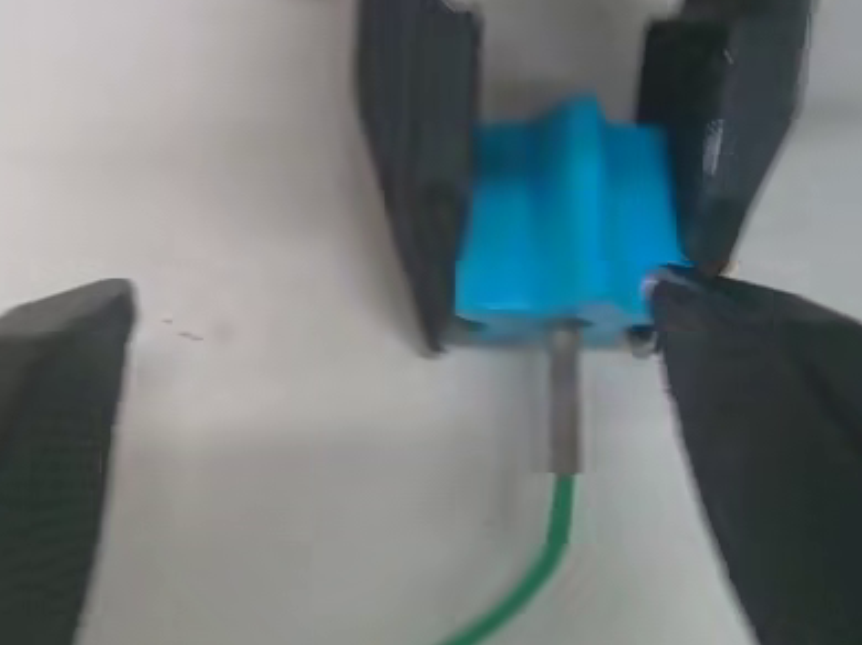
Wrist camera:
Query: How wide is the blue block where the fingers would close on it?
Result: ~1.1 inches
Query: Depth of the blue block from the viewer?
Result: ~4.6 inches
